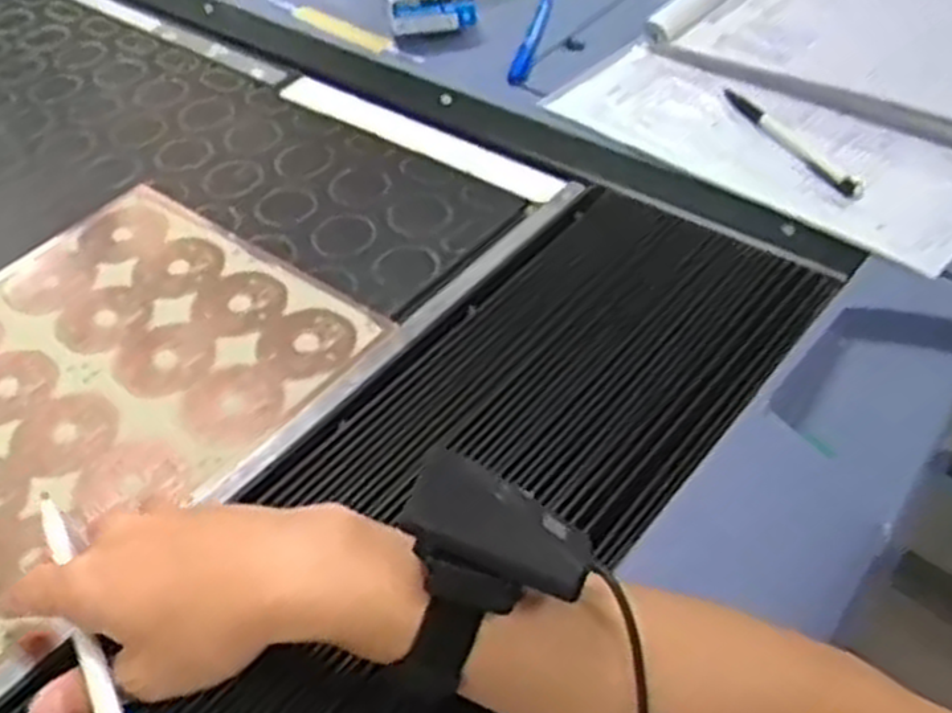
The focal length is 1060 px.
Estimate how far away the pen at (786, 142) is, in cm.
72.4
